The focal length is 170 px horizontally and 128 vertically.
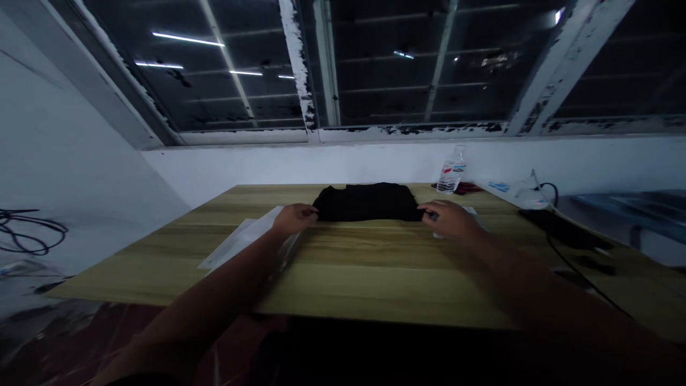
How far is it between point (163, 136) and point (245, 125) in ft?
1.510

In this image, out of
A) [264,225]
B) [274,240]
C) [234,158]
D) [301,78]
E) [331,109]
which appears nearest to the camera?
[274,240]

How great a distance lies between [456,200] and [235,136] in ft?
3.398

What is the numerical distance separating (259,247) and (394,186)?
50.2 cm

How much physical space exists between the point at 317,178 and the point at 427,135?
1.685ft

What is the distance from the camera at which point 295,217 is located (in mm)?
409

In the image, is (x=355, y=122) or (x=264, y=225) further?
(x=355, y=122)

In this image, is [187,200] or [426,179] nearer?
[426,179]

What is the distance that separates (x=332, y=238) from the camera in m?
0.452

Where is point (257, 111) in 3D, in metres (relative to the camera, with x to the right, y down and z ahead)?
(-0.405, -0.482, 0.767)

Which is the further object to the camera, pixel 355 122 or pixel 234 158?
pixel 234 158

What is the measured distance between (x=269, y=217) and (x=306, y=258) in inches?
9.28

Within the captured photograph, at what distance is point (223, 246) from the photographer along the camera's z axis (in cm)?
44.2

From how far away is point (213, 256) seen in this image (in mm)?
417

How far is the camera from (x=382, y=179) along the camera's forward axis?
76.0 centimetres

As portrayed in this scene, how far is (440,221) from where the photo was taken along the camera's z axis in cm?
38.5

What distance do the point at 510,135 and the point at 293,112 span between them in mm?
905

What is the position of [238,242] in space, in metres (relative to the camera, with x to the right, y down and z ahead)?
(-0.286, 0.168, 0.445)

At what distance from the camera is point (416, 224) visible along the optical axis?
505mm

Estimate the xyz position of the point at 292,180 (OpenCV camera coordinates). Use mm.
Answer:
(-256, -77, 789)

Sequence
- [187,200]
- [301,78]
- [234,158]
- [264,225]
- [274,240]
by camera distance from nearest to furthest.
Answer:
[274,240]
[264,225]
[301,78]
[234,158]
[187,200]

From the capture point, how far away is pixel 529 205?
1.828 ft

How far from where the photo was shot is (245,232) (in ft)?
1.566
